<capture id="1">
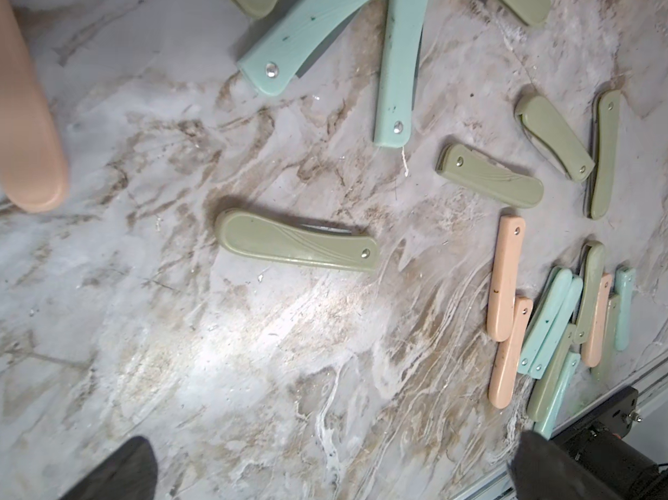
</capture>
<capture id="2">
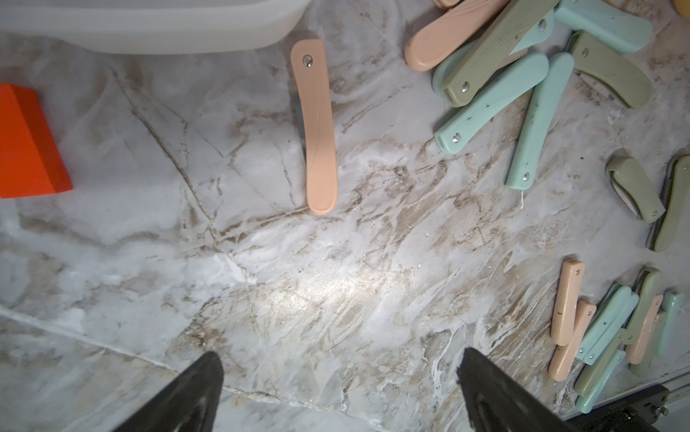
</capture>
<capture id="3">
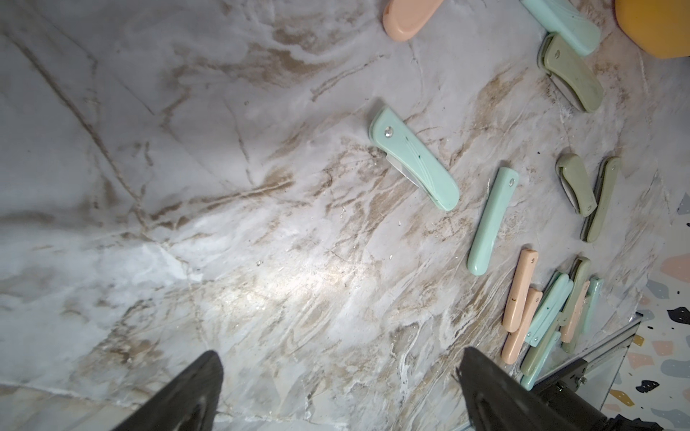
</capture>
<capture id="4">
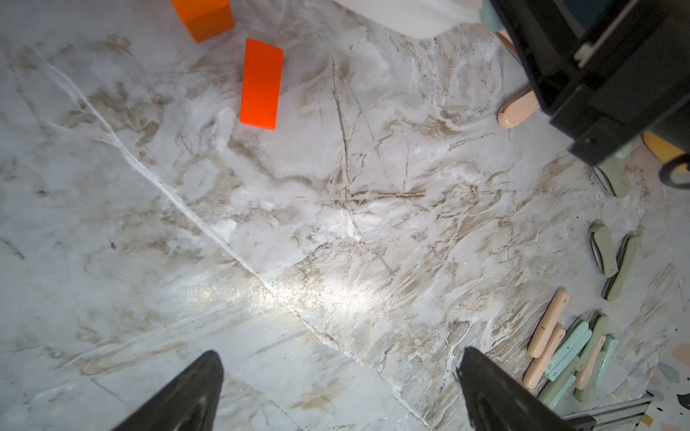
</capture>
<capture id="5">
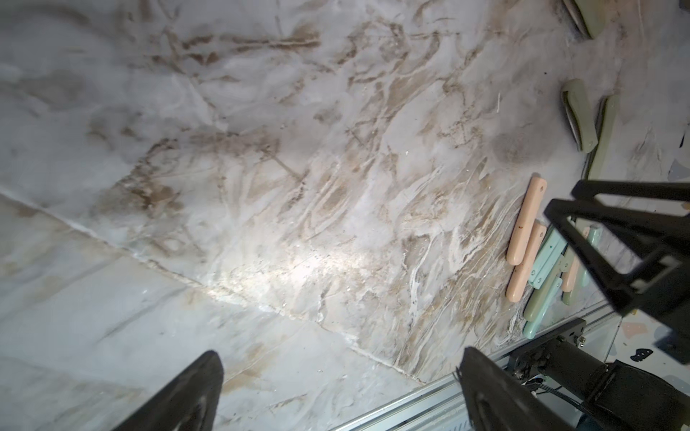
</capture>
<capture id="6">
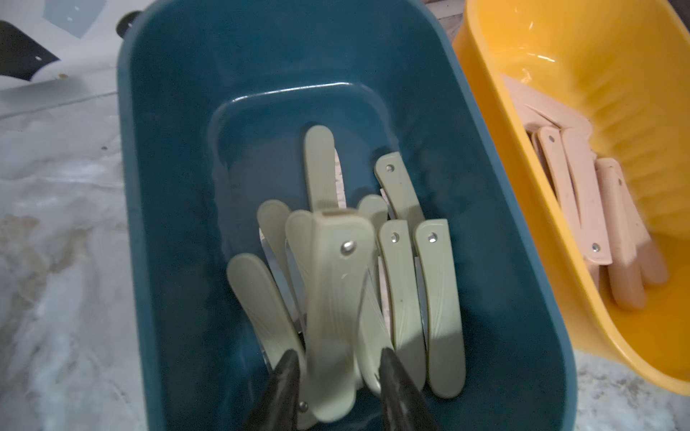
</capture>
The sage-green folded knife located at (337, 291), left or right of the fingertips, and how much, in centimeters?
left 0.2 cm
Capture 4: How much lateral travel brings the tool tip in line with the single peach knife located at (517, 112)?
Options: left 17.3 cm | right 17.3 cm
right 17.3 cm
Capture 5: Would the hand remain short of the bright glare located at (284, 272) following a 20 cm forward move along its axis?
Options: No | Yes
No
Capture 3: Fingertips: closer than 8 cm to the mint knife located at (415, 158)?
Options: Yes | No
No
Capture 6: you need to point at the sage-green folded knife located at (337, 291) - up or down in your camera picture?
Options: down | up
up
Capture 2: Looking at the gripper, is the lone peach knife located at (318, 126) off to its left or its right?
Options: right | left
left
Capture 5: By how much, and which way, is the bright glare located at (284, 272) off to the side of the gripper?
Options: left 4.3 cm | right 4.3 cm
left 4.3 cm
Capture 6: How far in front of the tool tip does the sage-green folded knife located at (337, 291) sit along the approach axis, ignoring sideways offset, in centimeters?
1.9 cm
